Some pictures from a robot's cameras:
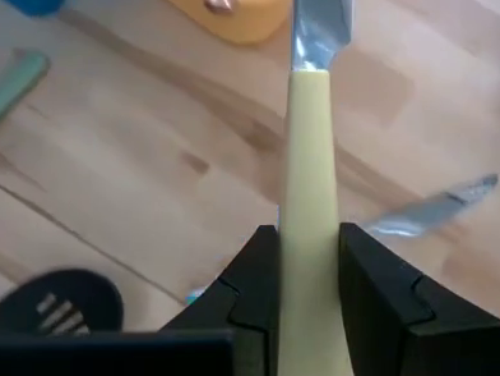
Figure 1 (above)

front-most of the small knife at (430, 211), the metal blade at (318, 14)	The metal blade
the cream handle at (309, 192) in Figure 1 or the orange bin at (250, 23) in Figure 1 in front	The cream handle
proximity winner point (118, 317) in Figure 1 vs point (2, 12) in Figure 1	Point (118, 317) in Figure 1
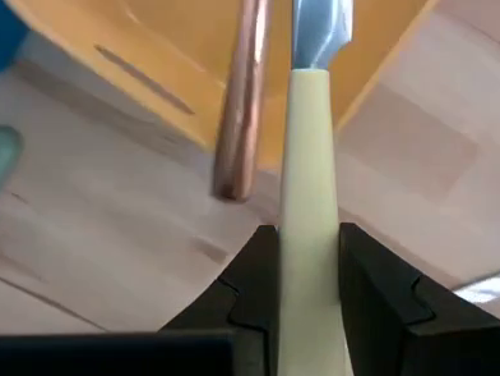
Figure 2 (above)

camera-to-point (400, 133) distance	232 mm
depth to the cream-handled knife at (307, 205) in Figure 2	99 mm
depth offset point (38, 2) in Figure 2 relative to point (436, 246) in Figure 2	-99 mm
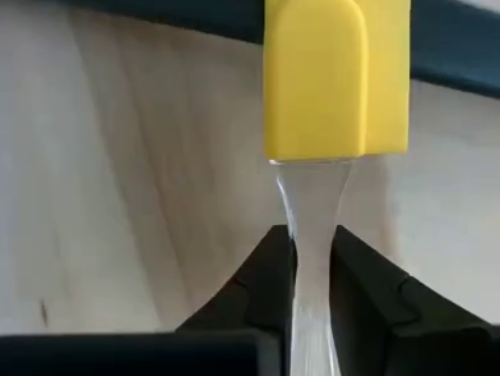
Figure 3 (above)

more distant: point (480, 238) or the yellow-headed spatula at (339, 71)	Point (480, 238)
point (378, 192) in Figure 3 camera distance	119 mm
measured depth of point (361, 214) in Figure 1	283 mm
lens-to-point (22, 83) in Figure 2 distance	232 mm
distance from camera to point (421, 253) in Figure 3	123 mm
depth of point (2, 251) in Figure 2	260 mm
